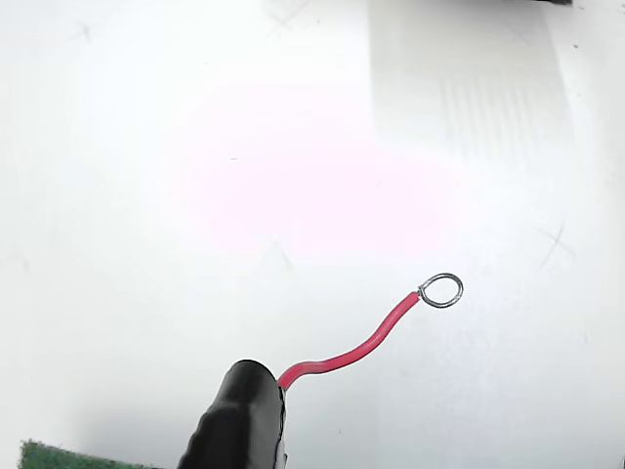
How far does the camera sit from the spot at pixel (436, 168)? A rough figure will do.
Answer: 0.27 m
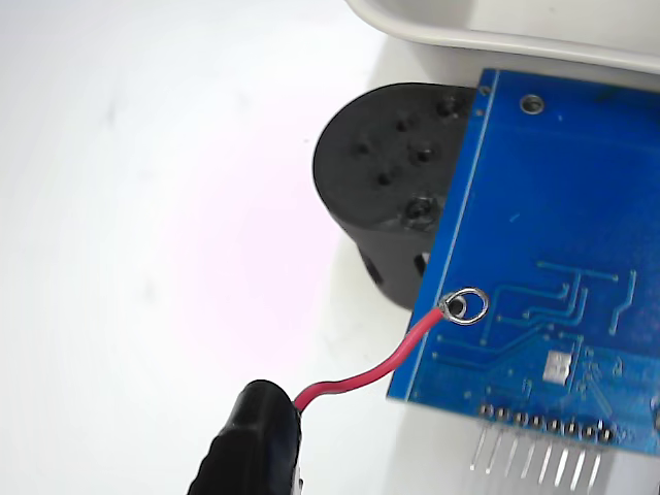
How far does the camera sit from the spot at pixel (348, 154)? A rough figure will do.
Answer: 0.24 m
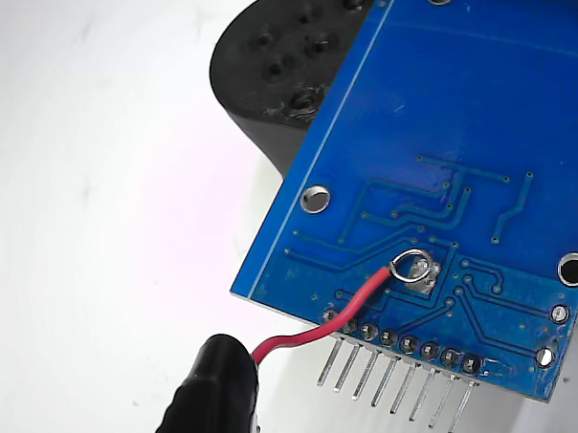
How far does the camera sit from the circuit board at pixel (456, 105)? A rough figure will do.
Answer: 0.17 m
